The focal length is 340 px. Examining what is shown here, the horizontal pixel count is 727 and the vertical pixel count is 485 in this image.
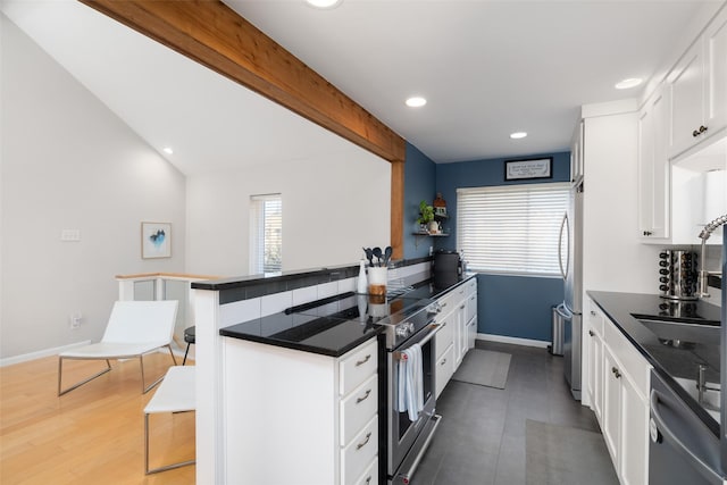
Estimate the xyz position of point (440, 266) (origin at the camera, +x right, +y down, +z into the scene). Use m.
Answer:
(0.92, 0.29, 4.12)

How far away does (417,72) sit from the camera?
7.15 ft

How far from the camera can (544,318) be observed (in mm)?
4254

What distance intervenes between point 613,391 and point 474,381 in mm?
1507

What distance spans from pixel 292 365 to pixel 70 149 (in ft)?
15.8

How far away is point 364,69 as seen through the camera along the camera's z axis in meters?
2.15

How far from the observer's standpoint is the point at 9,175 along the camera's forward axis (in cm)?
387

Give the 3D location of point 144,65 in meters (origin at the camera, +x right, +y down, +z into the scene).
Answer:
(-2.35, -1.90, 3.69)

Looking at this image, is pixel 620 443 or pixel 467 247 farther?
pixel 467 247

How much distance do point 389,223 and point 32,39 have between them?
15.2ft

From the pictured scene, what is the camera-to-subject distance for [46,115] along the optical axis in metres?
4.14

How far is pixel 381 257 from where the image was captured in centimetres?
264

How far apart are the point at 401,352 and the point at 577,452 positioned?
1.46 m

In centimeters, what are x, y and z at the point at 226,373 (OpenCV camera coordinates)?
(-65, 62, 163)

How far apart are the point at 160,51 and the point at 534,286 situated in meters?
4.91

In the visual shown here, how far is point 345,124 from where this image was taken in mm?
2564

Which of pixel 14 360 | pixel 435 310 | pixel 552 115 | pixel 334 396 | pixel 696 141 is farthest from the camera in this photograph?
pixel 14 360

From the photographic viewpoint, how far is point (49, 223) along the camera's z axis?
4.20m

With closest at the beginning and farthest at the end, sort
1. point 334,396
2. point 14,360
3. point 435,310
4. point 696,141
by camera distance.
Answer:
1. point 334,396
2. point 696,141
3. point 435,310
4. point 14,360

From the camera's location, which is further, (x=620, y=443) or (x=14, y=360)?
(x=14, y=360)

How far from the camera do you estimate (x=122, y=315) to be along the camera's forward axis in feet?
10.7

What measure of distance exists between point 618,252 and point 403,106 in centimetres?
202

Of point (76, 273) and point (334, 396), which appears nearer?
point (334, 396)
